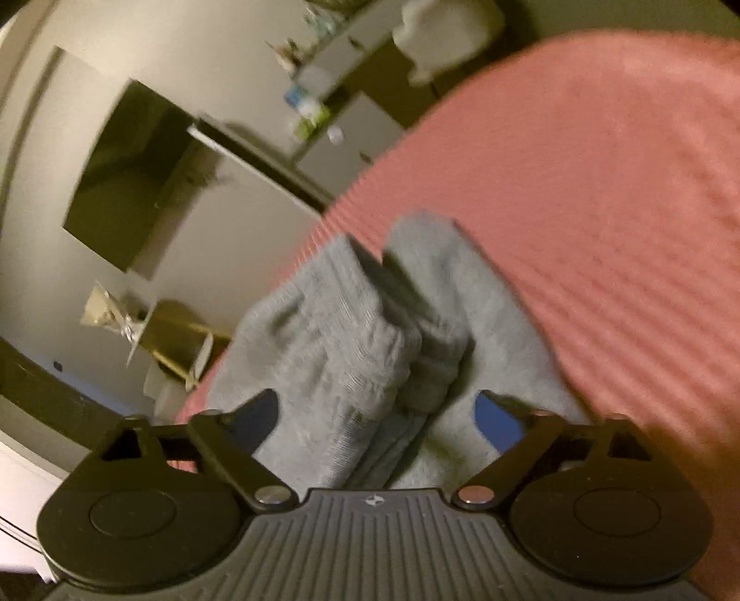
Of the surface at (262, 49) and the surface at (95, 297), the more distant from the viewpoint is the surface at (95, 297).
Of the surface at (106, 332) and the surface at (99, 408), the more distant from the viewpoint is the surface at (99, 408).
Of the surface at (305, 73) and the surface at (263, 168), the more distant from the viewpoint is the surface at (263, 168).
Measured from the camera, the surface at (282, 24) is 4 ft away.
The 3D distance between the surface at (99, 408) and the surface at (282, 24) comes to 10 ft.
